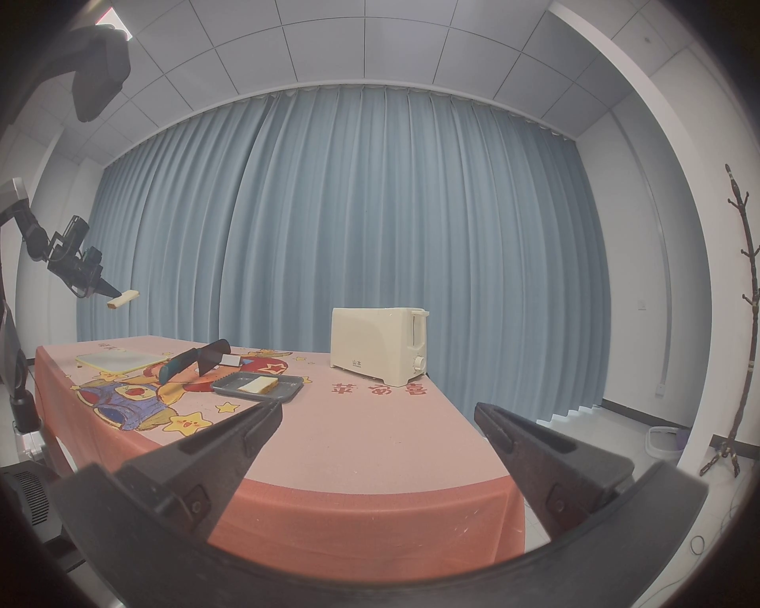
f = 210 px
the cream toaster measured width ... 15.0 cm
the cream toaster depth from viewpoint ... 43.3 cm
